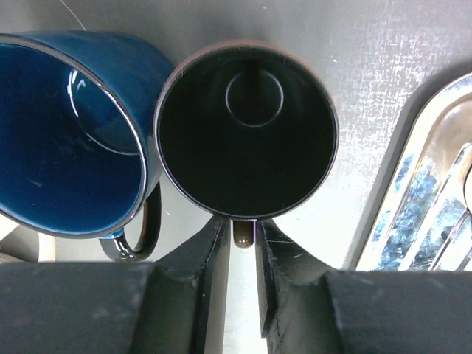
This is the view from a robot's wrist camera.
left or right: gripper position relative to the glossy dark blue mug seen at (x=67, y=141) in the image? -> right
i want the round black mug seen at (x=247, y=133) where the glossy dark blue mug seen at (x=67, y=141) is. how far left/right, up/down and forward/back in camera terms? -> 10.9 cm left, 0.4 cm down, 0.3 cm forward
